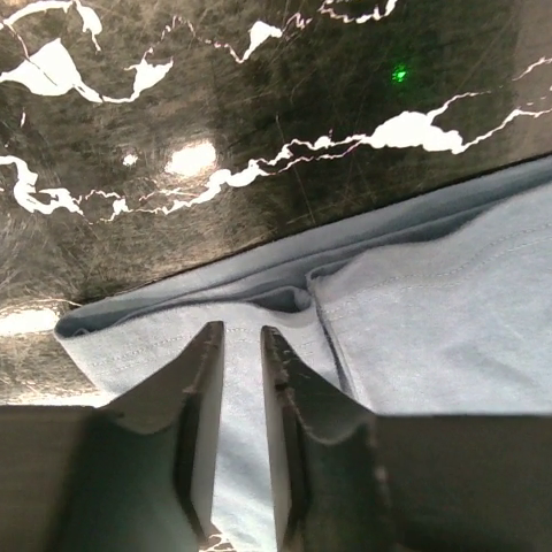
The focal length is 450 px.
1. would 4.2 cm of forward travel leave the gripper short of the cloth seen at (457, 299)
No
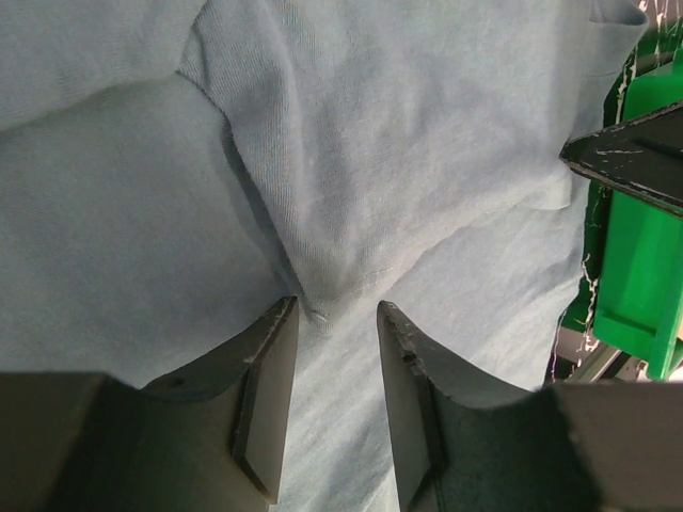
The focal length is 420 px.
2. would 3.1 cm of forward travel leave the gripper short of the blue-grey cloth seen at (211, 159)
No
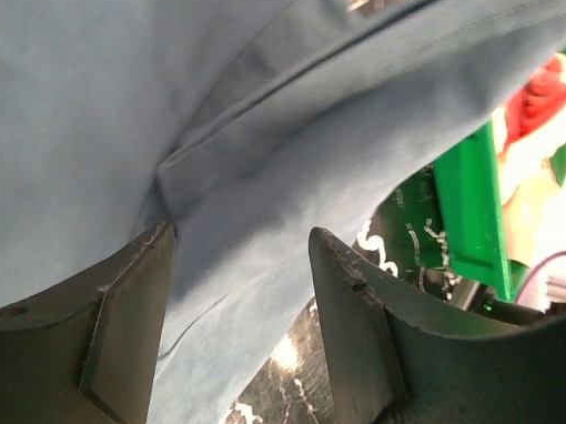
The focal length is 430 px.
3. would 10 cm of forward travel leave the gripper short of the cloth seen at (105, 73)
No
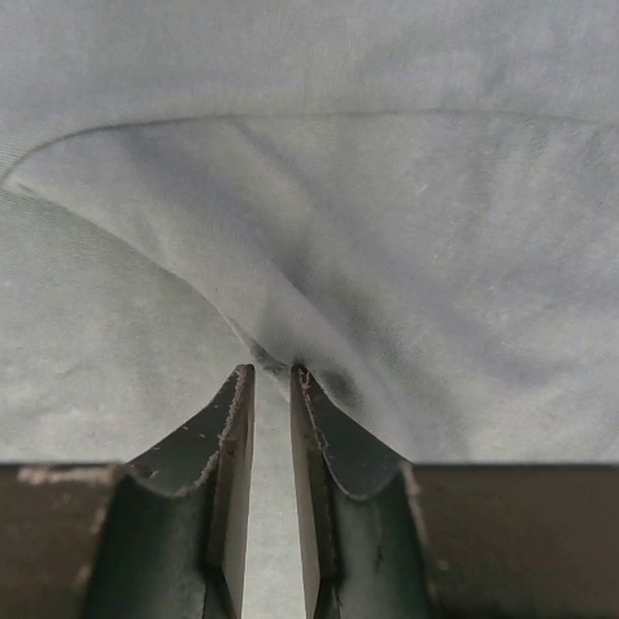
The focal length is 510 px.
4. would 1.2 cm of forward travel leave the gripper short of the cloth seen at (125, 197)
Yes
